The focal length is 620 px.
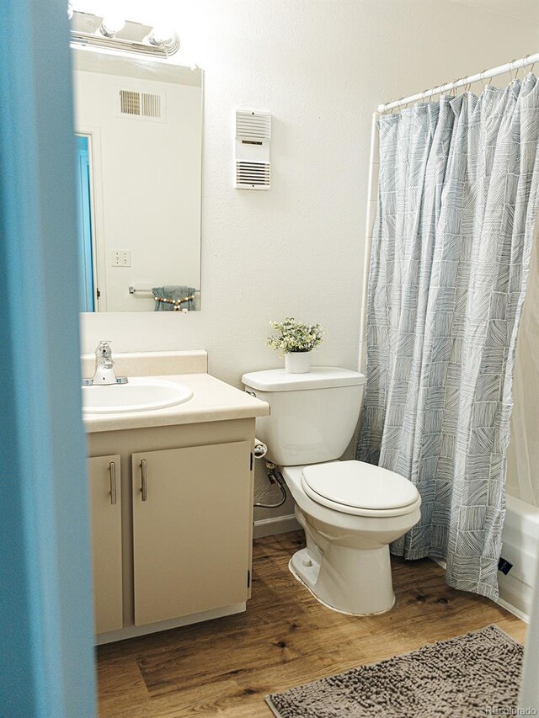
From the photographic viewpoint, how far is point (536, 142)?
192 cm

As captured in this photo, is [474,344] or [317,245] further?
[317,245]

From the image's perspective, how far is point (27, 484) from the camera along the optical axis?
0.41 m

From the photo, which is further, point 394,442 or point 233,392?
point 394,442

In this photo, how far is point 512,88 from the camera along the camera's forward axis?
6.43 ft

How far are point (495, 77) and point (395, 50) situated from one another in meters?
0.56

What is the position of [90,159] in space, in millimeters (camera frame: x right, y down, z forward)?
(-594, -662, 2043)

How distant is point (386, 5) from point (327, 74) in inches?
15.4

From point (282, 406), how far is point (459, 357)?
0.67 m

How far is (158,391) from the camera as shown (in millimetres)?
2100

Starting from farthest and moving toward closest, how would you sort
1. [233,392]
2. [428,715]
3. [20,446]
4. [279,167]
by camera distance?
[279,167] > [233,392] > [428,715] > [20,446]

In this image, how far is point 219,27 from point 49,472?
2230 millimetres

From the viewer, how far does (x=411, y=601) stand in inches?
86.3

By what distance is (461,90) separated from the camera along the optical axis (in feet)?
8.95

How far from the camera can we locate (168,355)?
228cm

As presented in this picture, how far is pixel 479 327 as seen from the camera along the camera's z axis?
2080 mm

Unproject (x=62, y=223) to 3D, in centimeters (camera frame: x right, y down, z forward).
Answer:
(-12, -8, 36)

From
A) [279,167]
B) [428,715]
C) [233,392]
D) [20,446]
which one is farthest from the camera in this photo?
[279,167]

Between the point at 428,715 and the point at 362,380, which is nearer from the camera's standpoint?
the point at 428,715

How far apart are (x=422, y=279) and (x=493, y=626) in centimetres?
123

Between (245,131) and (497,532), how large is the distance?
5.55 feet

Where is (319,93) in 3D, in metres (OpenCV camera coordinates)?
(0.20, -1.06, 2.44)

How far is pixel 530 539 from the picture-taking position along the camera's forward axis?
2.08 metres
